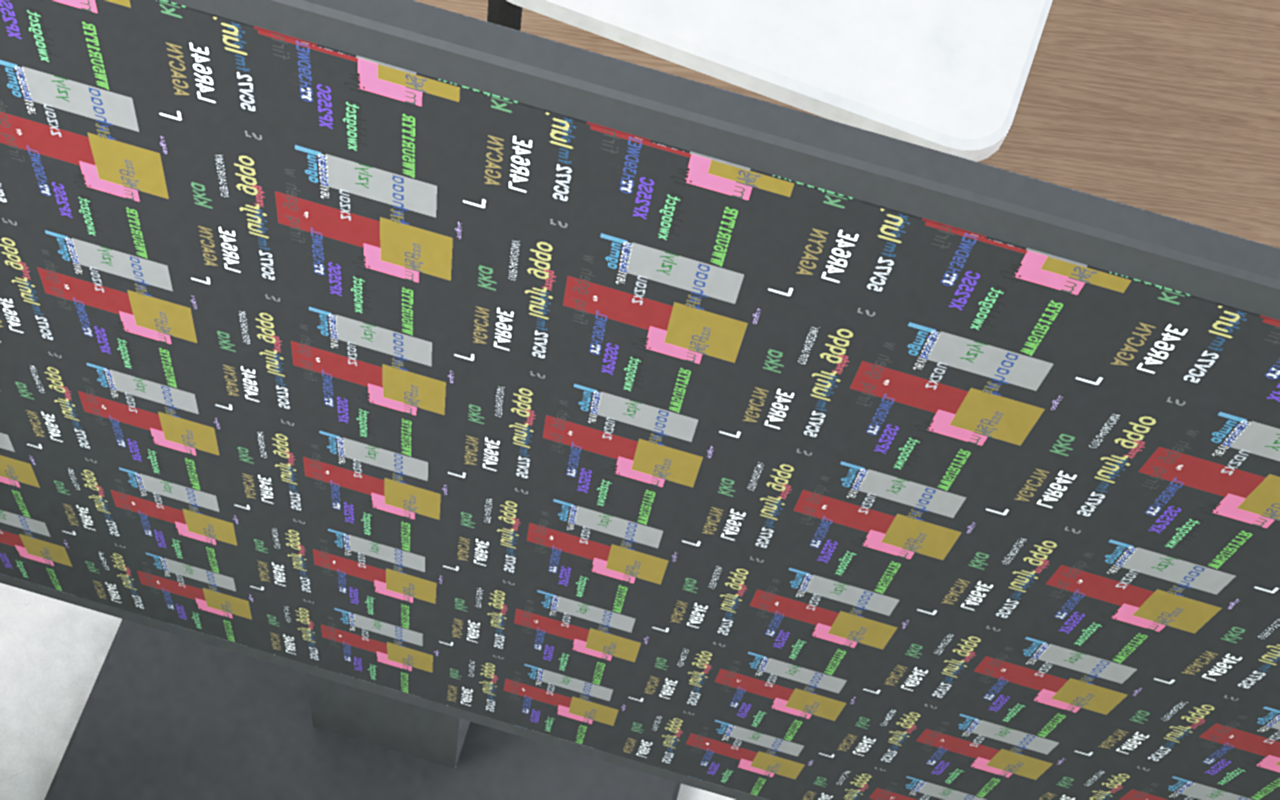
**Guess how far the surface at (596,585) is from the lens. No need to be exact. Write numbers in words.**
forty-seven centimetres

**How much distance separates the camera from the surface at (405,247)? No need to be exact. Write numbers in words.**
thirty-five centimetres

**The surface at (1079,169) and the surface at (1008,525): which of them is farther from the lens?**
the surface at (1079,169)

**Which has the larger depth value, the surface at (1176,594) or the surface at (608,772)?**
the surface at (608,772)

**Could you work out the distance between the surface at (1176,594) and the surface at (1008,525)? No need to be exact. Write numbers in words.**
four centimetres

